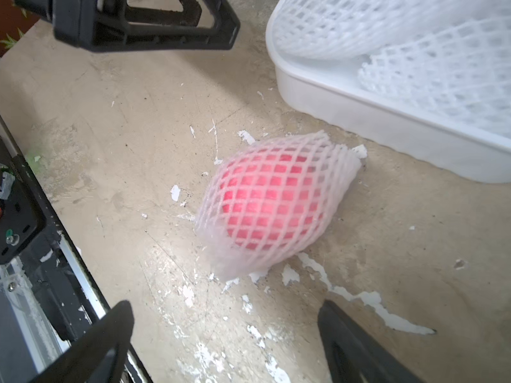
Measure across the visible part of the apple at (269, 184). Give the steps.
Real size ~ 7.7 cm
Edges: (247, 147), (306, 246)
Size in pixels = sqrt((306 - 247)**2 + (246 - 147)**2) = 115 px
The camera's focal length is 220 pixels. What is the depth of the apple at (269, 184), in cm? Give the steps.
Distance = focal length * real size / size in pixels = 220 * 7.7 / 115 = 14.7 cm
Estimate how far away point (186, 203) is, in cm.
23.6
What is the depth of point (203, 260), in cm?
21.6
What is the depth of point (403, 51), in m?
0.152
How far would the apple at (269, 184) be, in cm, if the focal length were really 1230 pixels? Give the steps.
Distance = focal length * real size / size in pixels = 1230 * 7.7 / 115 = 82.4 cm
